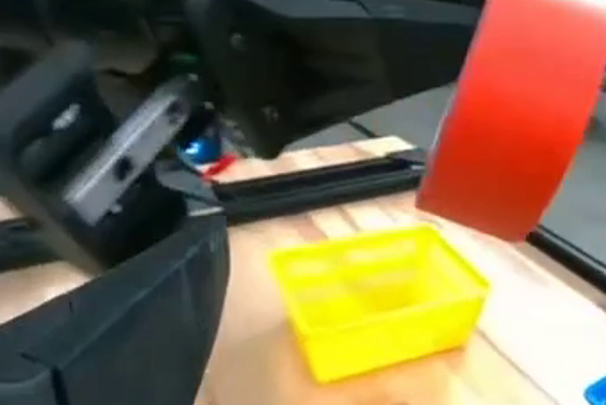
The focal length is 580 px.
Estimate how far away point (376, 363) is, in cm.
42.2
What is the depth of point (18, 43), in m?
0.21
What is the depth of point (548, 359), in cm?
44.6
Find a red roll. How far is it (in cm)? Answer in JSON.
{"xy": [515, 122], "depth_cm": 11.2}
